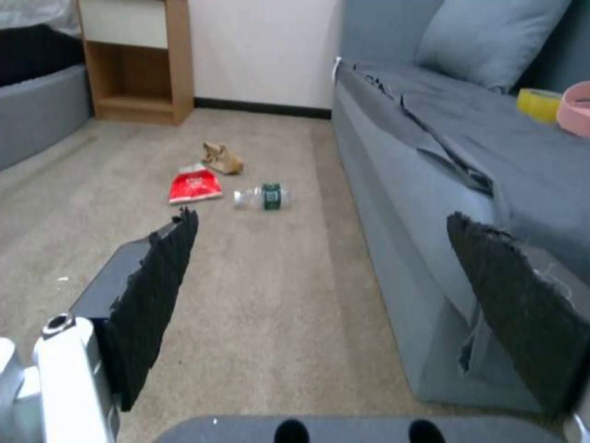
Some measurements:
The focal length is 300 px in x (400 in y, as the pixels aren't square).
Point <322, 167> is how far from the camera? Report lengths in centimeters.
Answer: 126.1 cm
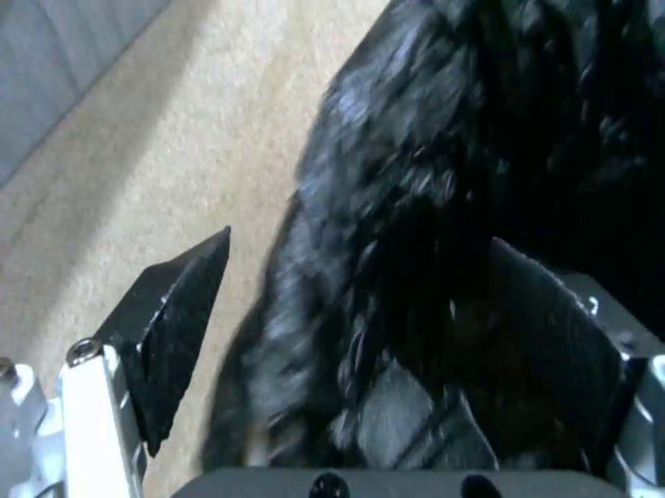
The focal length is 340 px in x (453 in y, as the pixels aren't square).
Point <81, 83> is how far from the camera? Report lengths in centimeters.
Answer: 40.1 cm
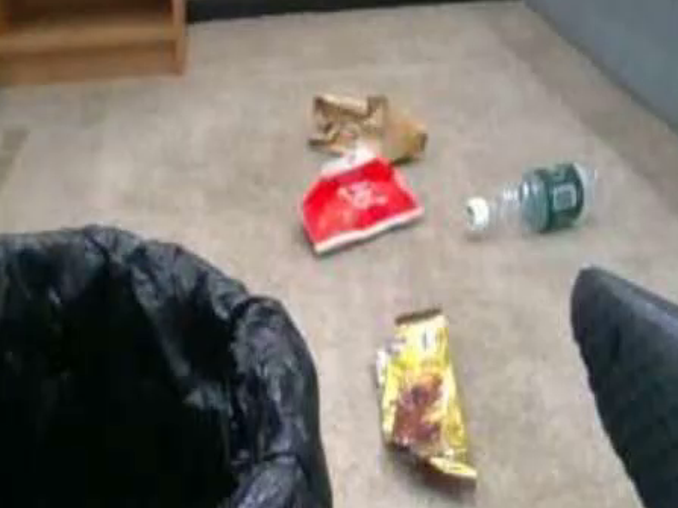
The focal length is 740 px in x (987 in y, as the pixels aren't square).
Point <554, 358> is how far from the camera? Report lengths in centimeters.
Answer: 80.4 cm
